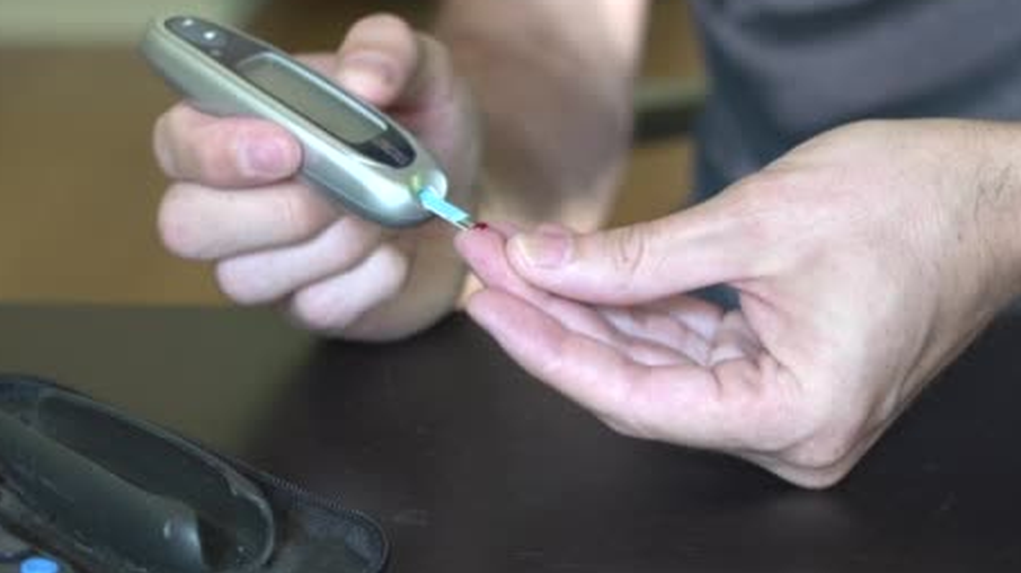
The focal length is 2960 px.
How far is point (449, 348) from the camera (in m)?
0.878
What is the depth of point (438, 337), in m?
0.890
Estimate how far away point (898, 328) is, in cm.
76.8
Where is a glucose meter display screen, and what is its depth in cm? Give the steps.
Location: (309, 100)
Opposite edges: (242, 62), (375, 136)
Apparent size = √((375 - 242)² + (136 - 62)²) = 152 px
Actual size ≈ 4.3 cm
Depth = focal length · actual size / apparent size = 2960 · 4.3 / 152 = 83.7 cm
